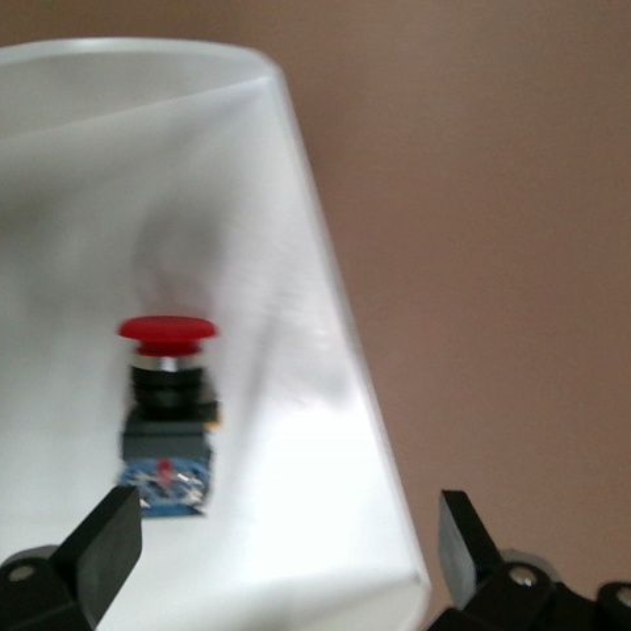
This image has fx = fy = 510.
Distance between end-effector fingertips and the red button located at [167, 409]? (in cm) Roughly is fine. 8
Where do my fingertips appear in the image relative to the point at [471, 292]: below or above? below
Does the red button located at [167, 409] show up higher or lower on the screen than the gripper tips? higher
